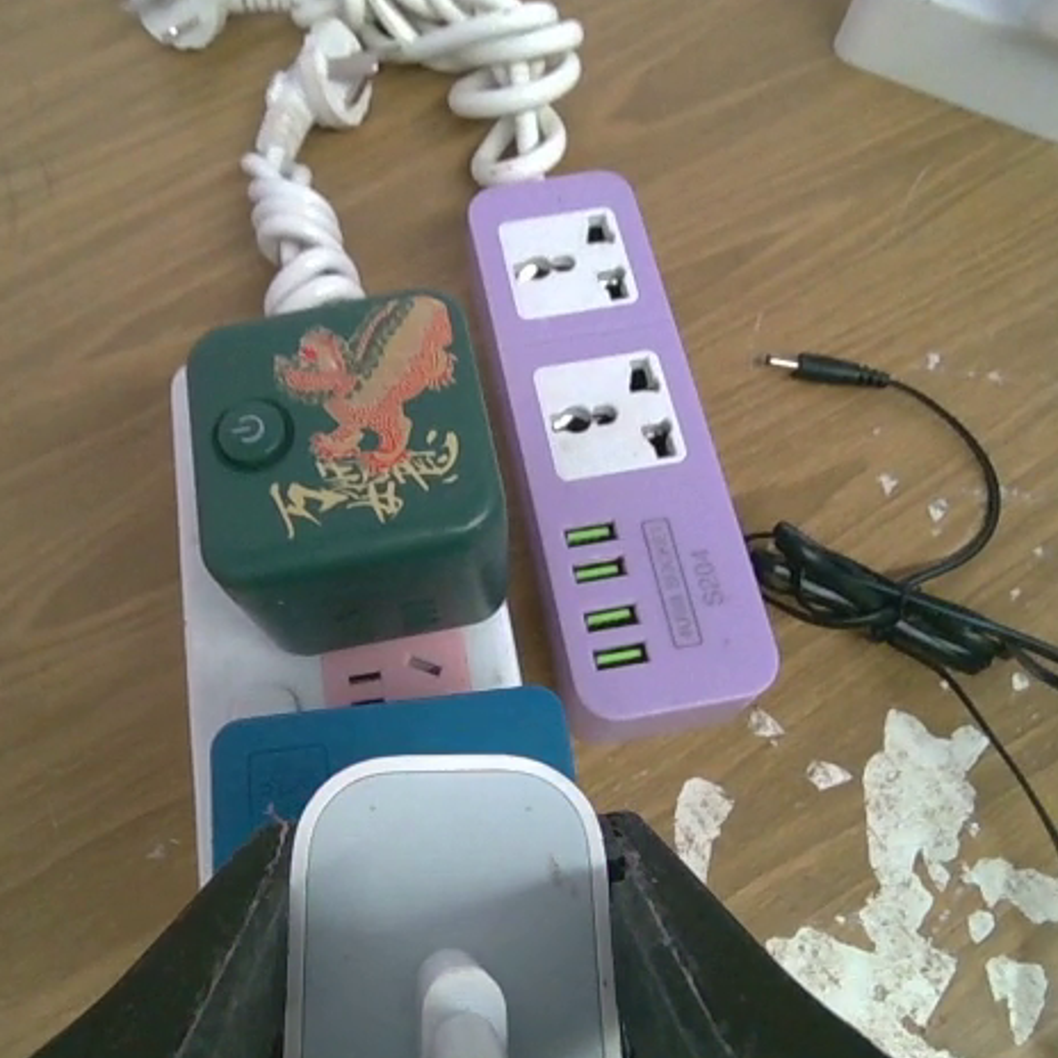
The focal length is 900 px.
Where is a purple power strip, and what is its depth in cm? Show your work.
Position in the image: (650, 596)
Endpoints: (522, 473), (707, 432)
Apparent size = sqrt((707 - 522)^2 + (473 - 432)^2) = 189 px
Physical size: about 4.9 cm
Depth = focal length * physical size / apparent size = 900 * 4.9 / 189 = 23.3 cm
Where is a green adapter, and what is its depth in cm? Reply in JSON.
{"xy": [352, 505], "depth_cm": 16.1}
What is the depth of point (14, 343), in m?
0.283
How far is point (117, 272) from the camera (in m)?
0.292
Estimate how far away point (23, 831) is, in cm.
22.9
